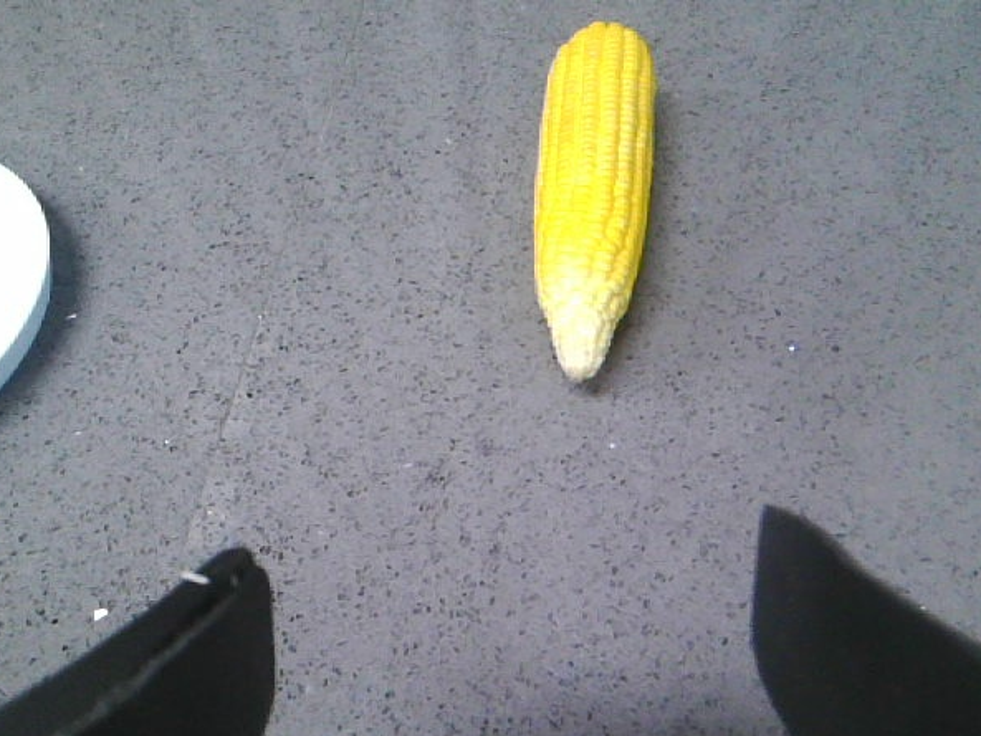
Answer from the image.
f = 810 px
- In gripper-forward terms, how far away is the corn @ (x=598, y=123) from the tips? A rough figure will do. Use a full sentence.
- The axial distance from the jaws to the corn @ (x=598, y=123) is 26 centimetres.
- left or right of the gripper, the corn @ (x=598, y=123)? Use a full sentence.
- Horizontally, the corn @ (x=598, y=123) is offset from the gripper to the right.
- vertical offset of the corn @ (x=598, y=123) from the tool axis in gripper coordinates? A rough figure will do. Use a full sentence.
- The gripper's vertical error to the corn @ (x=598, y=123), expressed in its own frame, is 5 centimetres up.
